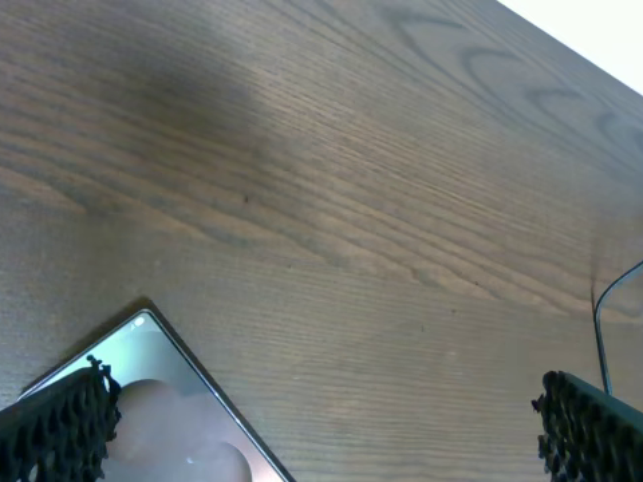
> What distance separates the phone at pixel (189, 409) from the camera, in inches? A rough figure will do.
Somewhere near 10 in.
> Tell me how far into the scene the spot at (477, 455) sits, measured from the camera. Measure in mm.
Close to 360 mm.
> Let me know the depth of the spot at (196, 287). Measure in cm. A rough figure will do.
About 28 cm from the camera.
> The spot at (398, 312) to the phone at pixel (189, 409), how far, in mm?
Just about 173 mm.
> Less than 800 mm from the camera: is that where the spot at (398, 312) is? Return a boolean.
True
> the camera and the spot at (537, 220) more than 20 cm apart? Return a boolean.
True
